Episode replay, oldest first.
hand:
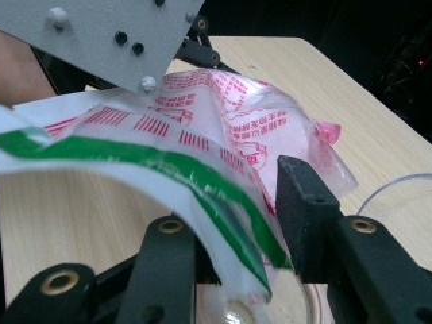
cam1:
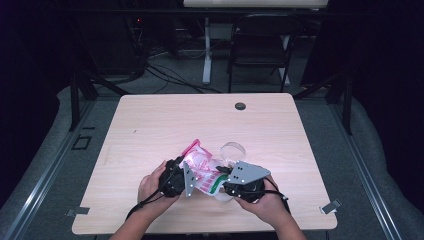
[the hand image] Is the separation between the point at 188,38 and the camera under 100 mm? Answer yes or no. no
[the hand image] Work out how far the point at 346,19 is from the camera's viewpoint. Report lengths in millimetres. 1440 mm
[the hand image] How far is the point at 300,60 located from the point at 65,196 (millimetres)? 502 mm
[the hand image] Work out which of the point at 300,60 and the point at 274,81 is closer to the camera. the point at 274,81
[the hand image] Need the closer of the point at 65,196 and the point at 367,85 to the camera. the point at 65,196
